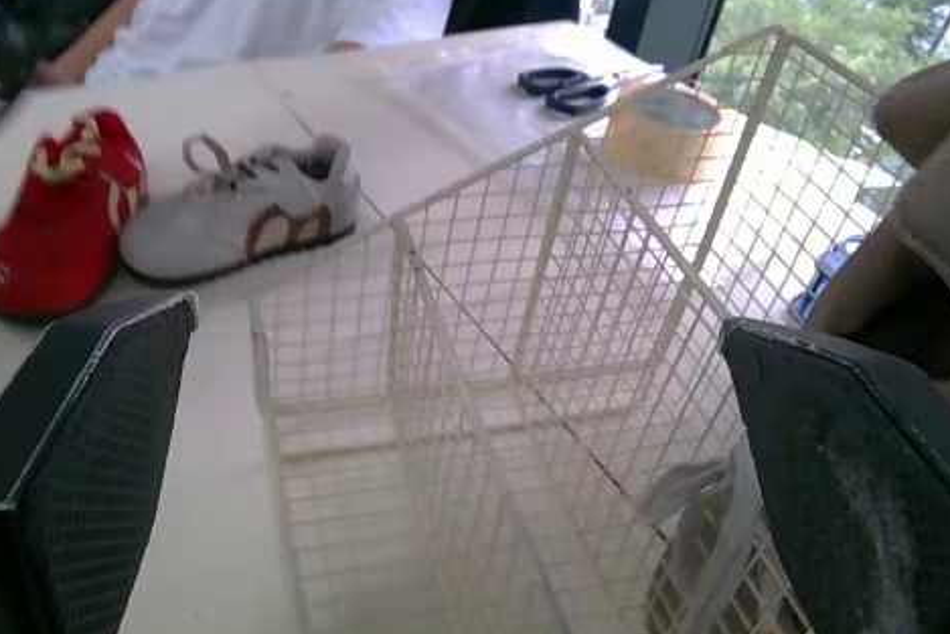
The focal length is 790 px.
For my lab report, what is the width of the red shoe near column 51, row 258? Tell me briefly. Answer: About 6.2 cm, judging by the image.
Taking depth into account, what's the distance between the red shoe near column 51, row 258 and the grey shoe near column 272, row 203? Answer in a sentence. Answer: The distance is about 13.3 cm.
